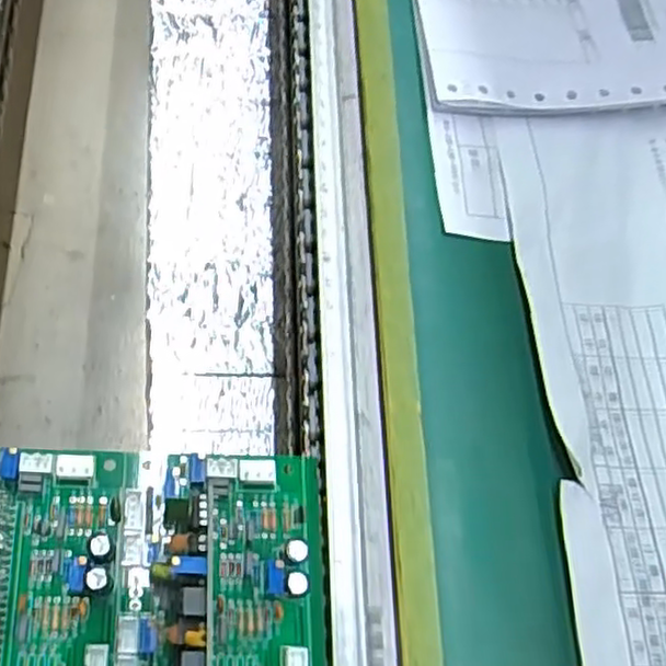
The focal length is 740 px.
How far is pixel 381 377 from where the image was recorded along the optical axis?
258 mm

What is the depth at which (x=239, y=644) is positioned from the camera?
227 mm

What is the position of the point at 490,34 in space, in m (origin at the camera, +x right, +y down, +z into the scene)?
(0.062, -0.122, 0.320)

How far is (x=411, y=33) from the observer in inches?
12.27

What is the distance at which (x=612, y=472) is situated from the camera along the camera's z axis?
270mm

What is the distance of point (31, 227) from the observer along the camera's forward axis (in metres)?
0.371

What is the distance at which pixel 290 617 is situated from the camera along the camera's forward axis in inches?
9.27

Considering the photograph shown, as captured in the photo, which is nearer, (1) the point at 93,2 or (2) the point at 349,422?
(2) the point at 349,422

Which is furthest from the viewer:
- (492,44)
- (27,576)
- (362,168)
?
(492,44)

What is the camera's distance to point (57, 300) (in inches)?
14.14

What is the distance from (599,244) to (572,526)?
4.37 inches

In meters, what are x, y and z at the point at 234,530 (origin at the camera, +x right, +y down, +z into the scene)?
(-0.033, 0.064, 0.240)

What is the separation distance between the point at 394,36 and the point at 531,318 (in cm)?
12.6

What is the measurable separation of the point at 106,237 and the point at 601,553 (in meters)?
0.265

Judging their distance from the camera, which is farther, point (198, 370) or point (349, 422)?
point (198, 370)

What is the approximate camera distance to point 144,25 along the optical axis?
42.8cm

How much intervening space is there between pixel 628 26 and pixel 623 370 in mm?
156

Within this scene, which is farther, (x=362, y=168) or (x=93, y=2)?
(x=93, y=2)

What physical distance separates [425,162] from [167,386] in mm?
155

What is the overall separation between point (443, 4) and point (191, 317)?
17.8 centimetres

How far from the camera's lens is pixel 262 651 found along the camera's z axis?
229 millimetres

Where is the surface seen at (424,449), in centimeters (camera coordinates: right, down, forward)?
(2.8, 3.8, 25.3)

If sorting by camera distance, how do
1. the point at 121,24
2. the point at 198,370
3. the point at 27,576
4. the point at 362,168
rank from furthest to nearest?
1. the point at 121,24
2. the point at 198,370
3. the point at 362,168
4. the point at 27,576
